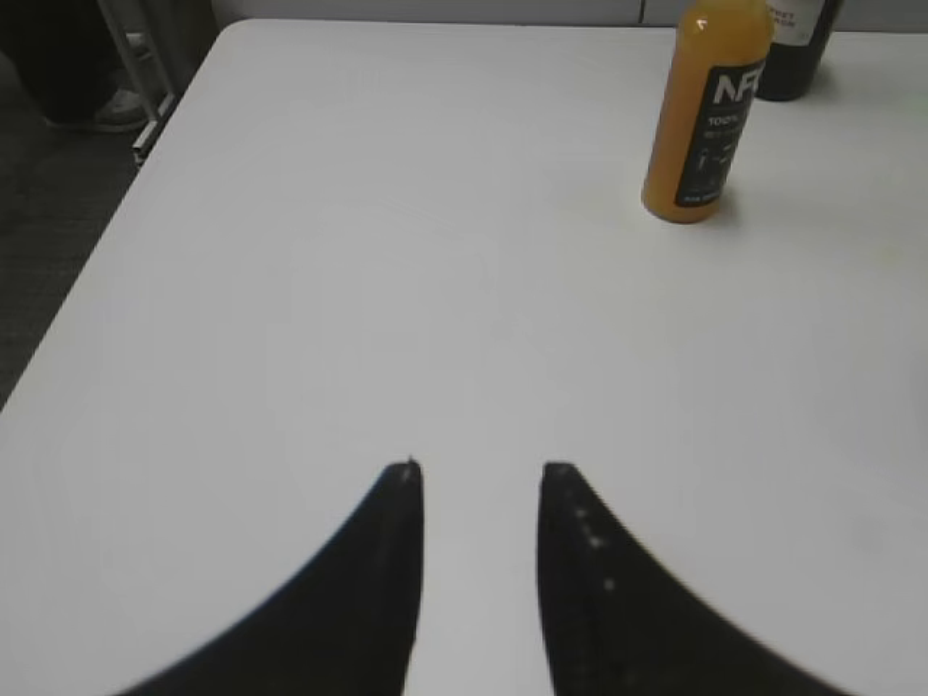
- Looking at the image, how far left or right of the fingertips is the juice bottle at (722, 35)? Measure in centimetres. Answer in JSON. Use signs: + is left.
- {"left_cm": -14.1}
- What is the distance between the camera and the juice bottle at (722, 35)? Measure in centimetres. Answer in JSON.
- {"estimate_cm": 40.8}
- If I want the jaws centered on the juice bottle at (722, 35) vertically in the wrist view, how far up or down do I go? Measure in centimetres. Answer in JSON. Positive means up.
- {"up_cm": 8.5}
